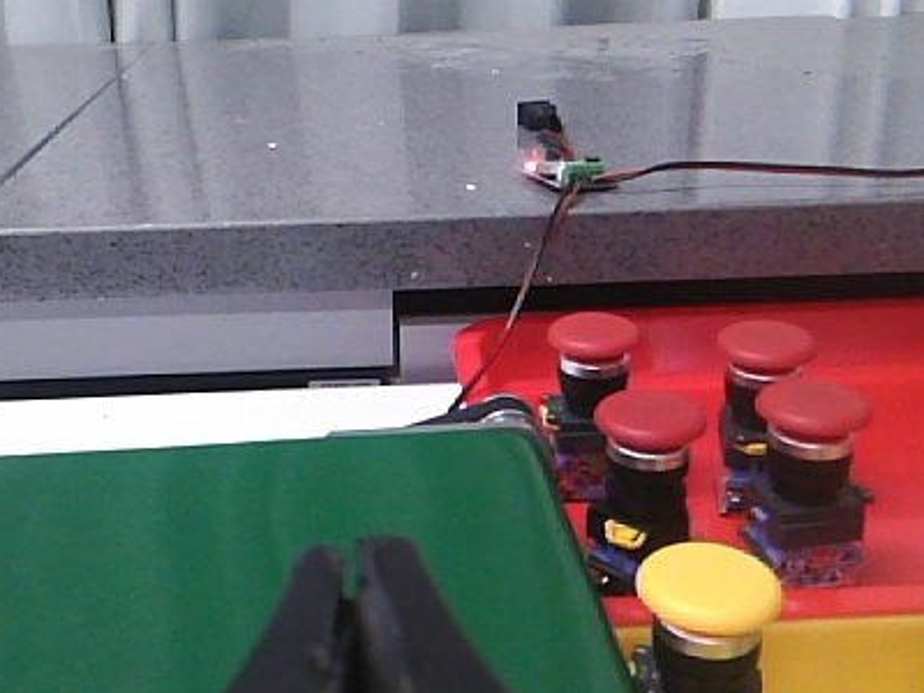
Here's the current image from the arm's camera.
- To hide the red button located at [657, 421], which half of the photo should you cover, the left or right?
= right
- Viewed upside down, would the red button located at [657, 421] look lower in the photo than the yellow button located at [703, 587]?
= yes
